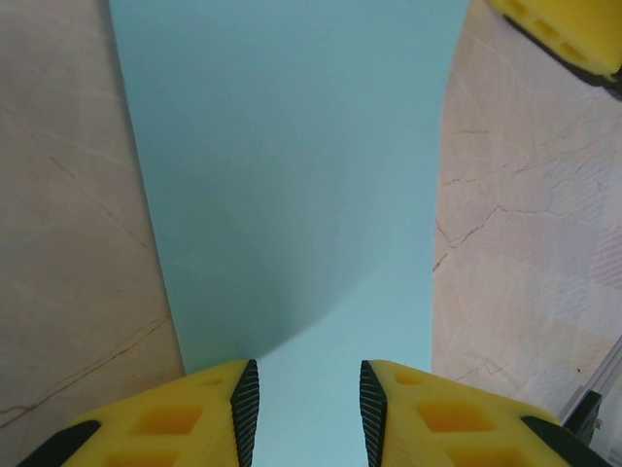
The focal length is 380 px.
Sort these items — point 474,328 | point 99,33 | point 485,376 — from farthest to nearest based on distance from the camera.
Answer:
point 485,376, point 474,328, point 99,33

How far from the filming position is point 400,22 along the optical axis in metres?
0.102

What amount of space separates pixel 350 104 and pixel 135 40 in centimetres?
5.2

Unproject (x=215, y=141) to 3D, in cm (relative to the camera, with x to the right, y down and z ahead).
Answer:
(-1.8, -1.9, 7.7)

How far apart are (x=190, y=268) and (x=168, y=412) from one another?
0.091 feet

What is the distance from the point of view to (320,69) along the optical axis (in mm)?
89

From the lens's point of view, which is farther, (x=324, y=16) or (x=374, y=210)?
(x=374, y=210)

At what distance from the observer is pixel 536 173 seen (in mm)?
181

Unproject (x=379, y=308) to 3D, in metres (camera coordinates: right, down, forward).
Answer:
(0.025, 0.025, 0.127)

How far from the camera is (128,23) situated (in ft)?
0.206

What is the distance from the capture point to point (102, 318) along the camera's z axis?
0.235 feet

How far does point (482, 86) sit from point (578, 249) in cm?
18.2

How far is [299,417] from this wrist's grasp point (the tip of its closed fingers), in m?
0.030

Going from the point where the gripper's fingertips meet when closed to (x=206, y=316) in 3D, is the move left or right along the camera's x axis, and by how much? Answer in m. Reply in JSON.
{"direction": "left", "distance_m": 0.023}

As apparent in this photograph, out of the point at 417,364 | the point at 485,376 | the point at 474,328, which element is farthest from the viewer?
the point at 485,376

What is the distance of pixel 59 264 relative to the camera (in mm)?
65

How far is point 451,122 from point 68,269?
0.386ft

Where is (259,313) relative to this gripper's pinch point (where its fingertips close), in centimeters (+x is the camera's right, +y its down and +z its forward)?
(-1.2, -1.6, 0.2)

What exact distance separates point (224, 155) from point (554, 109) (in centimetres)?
17.1

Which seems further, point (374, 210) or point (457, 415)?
point (374, 210)

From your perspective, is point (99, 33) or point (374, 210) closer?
point (99, 33)

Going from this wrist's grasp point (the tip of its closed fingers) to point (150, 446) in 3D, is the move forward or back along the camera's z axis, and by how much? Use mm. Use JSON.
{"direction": "back", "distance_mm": 36}

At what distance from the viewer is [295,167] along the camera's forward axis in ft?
0.300

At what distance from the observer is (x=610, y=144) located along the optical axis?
0.244 m

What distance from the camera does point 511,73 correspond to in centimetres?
14.5

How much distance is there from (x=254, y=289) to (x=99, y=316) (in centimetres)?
3.4

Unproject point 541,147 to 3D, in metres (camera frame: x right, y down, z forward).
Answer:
(0.112, -0.041, 0.178)
